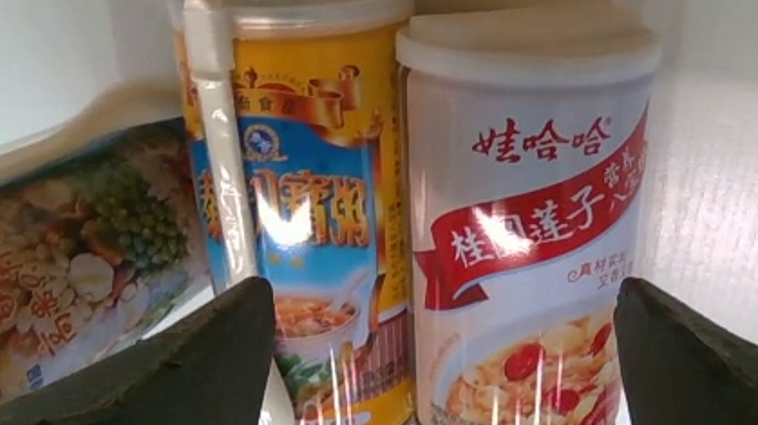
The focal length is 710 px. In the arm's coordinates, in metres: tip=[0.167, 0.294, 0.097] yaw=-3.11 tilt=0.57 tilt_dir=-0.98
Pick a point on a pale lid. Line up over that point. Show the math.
Pale lid: at (558, 46)
Going straight down, the gripper lands at: (476, 241)
Error right in the picture: about 0.014 m
Error up in the picture: about 0.046 m
Picture right, in the arm's axes = (cos(yaw), sin(yaw)) = (cos(-3.11), sin(-3.11)) = (-1.000, -0.032)
Picture up, in the arm's axes = (-sin(yaw), cos(yaw)) = (0.032, -1.000)
Move = error right * picture right + error up * picture up = 0.014 * (-1.000, -0.032) + 0.046 * (0.032, -1.000) = (-0.013, -0.046) m
Target = tip + move = (0.167, 0.294) + (-0.013, -0.046) = (0.154, 0.248) m
Length of the move = sqrt((-0.013)^2 + (-0.046)^2) = 0.048 m
Already lined up (within 0.02 m)? 0.048 >= 0.02, so no
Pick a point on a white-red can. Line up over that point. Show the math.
White-red can: at (525, 100)
Going straight down, the gripper lands at: (476, 241)
Error right in the picture: about 0.010 m
Error up in the picture: about 0.036 m
Picture right, in the arm's axes = (cos(yaw), sin(yaw)) = (cos(-3.11), sin(-3.11)) = (-1.000, -0.032)
Picture up, in the arm's axes = (-sin(yaw), cos(yaw)) = (0.032, -1.000)
Move = error right * picture right + error up * picture up = 0.010 * (-1.000, -0.032) + 0.036 * (0.032, -1.000) = (-0.009, -0.036) m
Target = tip + move = (0.167, 0.294) + (-0.009, -0.036) = (0.158, 0.258) m
Length of the move = sqrt((-0.009)^2 + (-0.036)^2) = 0.037 m
Already lined up (within 0.02 m)? 0.037 >= 0.02, so no
